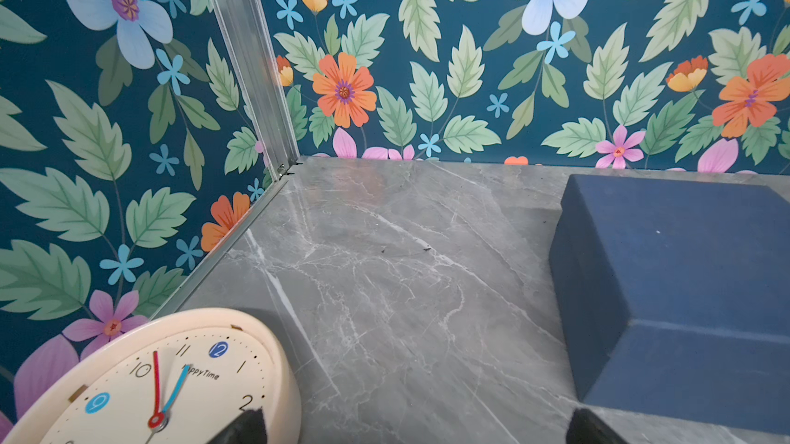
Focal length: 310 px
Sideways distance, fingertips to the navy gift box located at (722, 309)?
right: 13.9 centimeters
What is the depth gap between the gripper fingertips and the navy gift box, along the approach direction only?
5.3 centimeters
